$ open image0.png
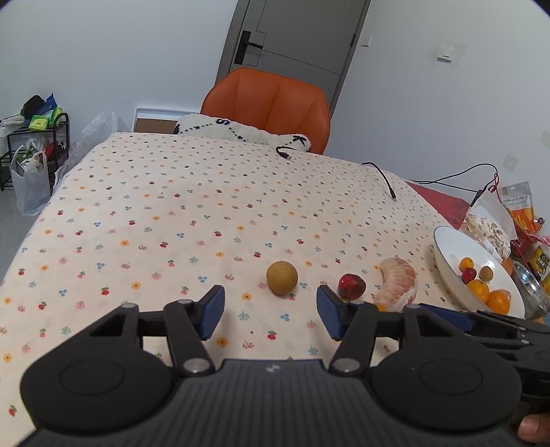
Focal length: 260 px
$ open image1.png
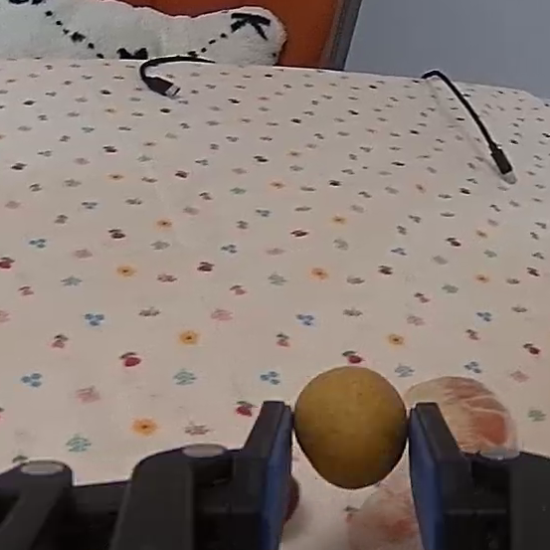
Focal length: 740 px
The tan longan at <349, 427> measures 0.02 m across.
